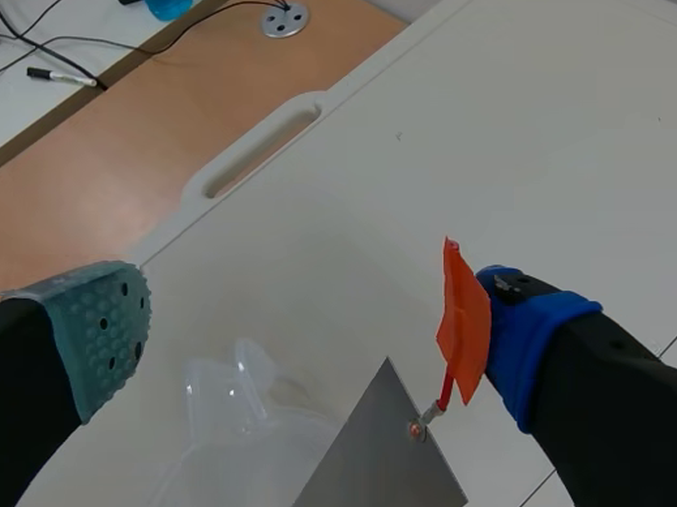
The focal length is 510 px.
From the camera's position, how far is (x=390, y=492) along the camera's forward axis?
15.4 centimetres

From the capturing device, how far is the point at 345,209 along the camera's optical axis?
342 millimetres

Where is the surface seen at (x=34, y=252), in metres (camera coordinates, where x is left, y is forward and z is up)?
(0.389, 0.661, 0.001)

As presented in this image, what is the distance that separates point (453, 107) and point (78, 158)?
573 mm

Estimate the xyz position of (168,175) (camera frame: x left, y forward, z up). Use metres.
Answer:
(0.221, 0.677, 0.102)

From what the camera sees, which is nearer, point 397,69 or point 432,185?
point 432,185

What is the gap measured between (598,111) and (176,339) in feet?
1.03

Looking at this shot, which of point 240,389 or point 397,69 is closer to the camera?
point 240,389

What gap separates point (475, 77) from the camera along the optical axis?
0.37 m

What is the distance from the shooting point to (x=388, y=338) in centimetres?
29.7

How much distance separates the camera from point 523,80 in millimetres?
363

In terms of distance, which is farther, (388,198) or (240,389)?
(388,198)

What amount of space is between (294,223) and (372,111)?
0.10m

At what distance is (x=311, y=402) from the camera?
28.7cm

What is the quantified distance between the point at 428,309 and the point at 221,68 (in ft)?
1.94

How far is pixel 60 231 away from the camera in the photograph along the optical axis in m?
0.67

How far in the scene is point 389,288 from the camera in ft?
1.02

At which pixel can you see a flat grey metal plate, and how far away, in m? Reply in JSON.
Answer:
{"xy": [368, 492], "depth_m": 0.166}

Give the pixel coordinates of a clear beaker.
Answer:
[205,471]
